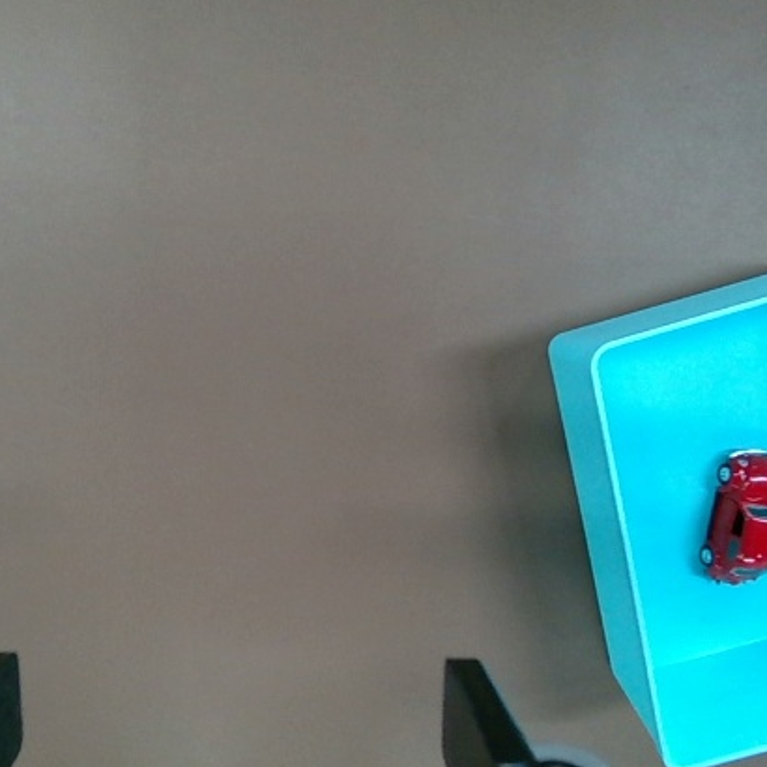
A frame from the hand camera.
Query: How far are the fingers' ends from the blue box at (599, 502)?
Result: About 41.7 cm
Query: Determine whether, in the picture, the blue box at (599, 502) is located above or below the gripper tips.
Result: Above
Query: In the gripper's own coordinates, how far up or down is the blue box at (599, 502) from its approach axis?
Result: 4.4 cm down
